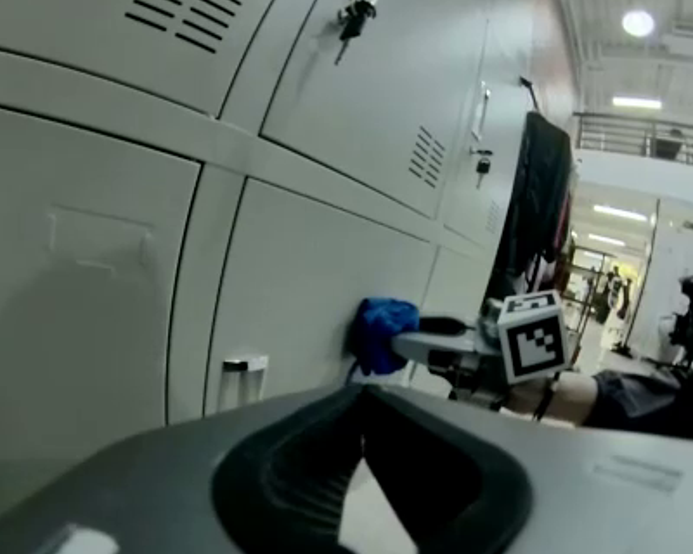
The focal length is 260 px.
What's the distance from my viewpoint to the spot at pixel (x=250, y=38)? Roughly 140 mm from the viewpoint.
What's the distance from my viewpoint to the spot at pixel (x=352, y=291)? Roughly 280 mm from the viewpoint.
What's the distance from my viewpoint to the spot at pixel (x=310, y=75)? Roughly 179 mm from the viewpoint.
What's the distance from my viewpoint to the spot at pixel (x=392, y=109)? Roughly 247 mm from the viewpoint.
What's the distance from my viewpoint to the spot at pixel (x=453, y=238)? Roughly 405 mm from the viewpoint.
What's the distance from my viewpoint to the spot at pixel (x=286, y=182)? Roughly 197 mm from the viewpoint.
